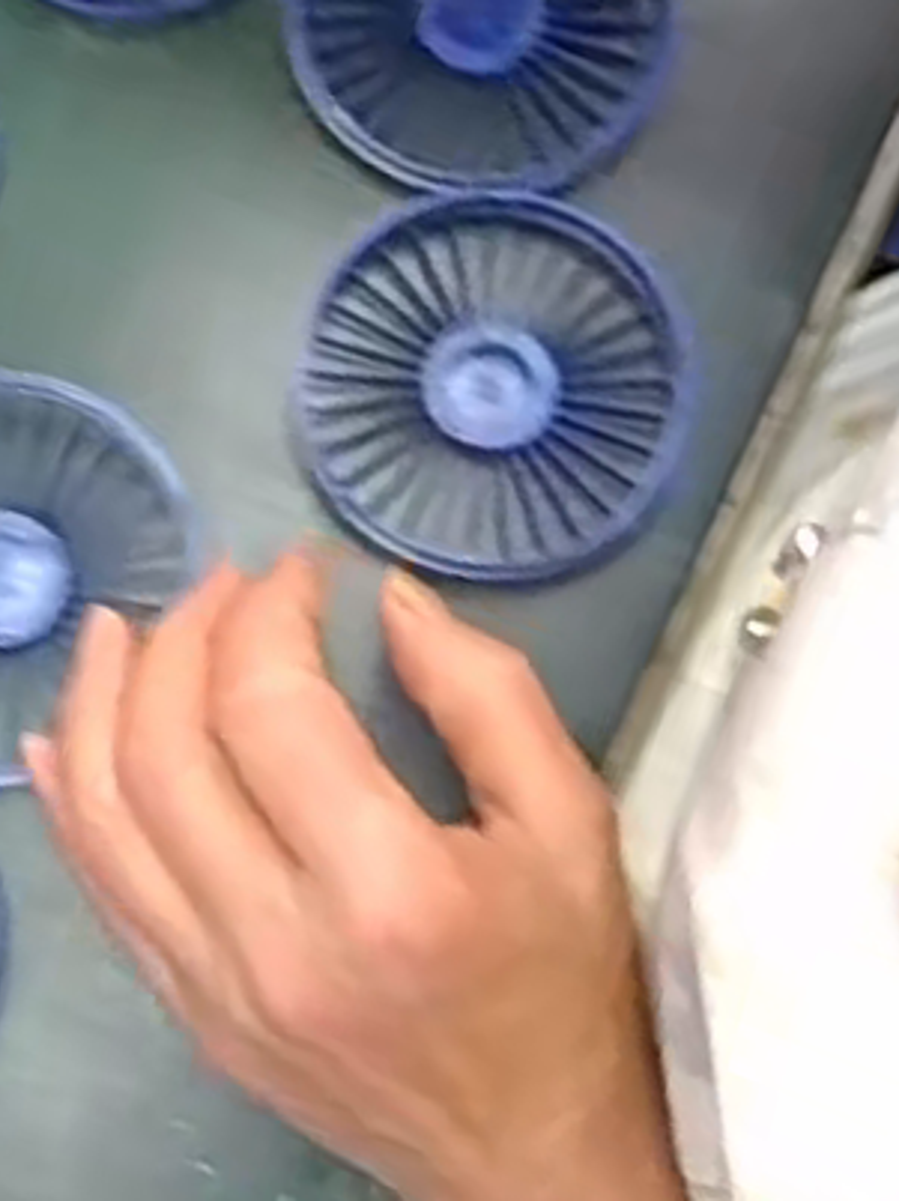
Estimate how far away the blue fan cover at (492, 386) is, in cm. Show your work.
Endpoints: (291, 389), (690, 386)
Physical span ≈ 9.1 cm
Apparent span = sqrt((690 - 291)^2 + (389 - 386)^2) = 399 px
Focal length ≈ 1930 px
Distance from the camera = focal length * physical span / apparent span = 1930 * 9.1 / 399 = 44.0 cm
